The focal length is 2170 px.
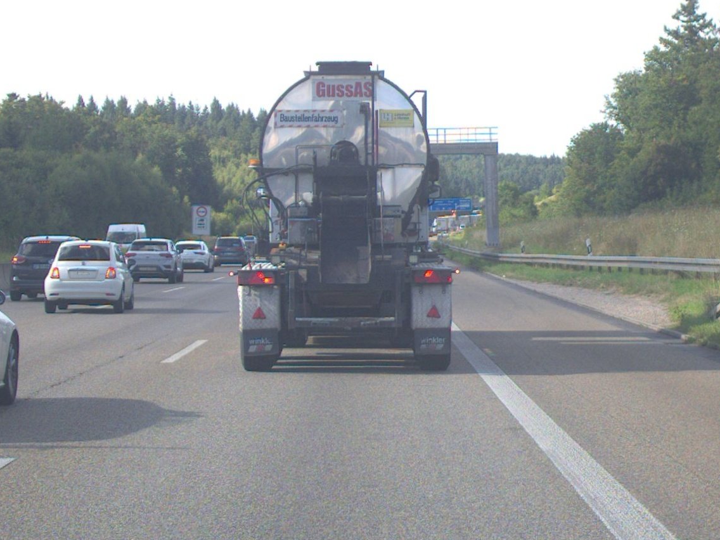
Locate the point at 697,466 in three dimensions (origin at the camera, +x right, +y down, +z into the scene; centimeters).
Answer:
(228, 132, 1463)

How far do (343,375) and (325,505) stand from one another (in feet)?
37.8

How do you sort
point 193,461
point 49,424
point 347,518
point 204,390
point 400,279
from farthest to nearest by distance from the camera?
point 400,279 > point 204,390 > point 49,424 > point 193,461 > point 347,518

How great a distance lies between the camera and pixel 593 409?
19258mm

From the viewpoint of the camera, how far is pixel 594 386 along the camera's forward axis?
72.7 ft

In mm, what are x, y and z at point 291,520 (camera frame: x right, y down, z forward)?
(-368, 1341, 11722)

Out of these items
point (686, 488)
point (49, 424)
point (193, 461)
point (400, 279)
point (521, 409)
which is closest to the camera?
point (686, 488)

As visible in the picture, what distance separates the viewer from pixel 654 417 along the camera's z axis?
18.5 metres

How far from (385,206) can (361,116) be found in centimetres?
106

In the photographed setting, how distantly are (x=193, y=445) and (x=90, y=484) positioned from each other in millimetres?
2472

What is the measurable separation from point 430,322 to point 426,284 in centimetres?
396

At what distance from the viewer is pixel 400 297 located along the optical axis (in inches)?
967

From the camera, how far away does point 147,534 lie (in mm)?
11180

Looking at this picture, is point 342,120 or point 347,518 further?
point 342,120

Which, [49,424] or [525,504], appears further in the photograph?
[49,424]

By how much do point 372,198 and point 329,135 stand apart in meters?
0.91

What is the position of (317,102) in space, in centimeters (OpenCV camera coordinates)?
(-50, -191, 2498)

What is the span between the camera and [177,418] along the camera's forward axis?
18.4 metres

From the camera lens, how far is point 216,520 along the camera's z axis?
38.5 feet

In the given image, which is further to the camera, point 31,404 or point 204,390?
point 204,390

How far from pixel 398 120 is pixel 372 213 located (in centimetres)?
110

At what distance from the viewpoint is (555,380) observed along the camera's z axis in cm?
2326

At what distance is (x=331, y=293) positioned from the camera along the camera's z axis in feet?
80.1
